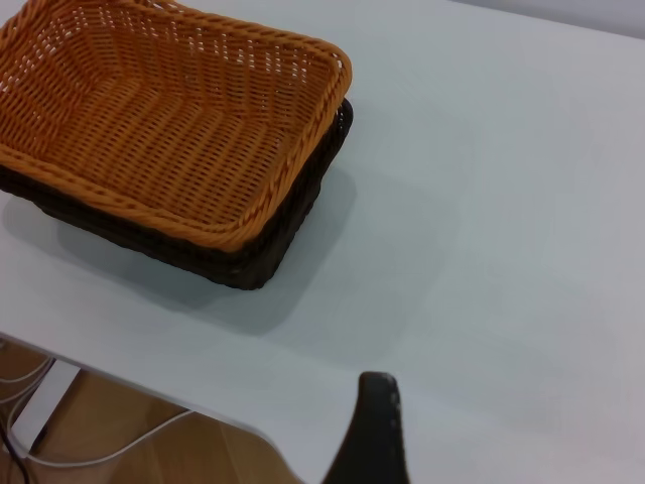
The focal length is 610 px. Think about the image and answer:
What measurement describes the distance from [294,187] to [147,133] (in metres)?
0.19

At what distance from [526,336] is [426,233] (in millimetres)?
126

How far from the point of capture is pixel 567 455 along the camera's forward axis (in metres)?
0.45

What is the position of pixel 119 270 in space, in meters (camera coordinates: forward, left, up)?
(0.557, 0.178, -0.021)

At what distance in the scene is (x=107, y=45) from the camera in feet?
1.92

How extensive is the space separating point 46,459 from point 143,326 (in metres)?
1.03

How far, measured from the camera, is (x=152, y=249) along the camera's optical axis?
47.4 centimetres

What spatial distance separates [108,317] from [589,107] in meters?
0.52

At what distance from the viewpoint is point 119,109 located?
594mm

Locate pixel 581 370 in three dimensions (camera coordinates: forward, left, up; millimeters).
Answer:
(488, -208, -97)

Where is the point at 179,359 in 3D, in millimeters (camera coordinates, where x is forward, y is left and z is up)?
(507, 113, -92)

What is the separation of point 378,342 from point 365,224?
0.393 feet

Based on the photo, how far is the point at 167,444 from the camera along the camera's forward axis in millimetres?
1368

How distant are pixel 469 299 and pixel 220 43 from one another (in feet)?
1.00

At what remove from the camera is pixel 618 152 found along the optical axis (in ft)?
2.00

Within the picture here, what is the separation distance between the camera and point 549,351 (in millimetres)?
498

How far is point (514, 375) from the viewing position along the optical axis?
48.8cm

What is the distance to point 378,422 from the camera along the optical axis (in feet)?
0.34
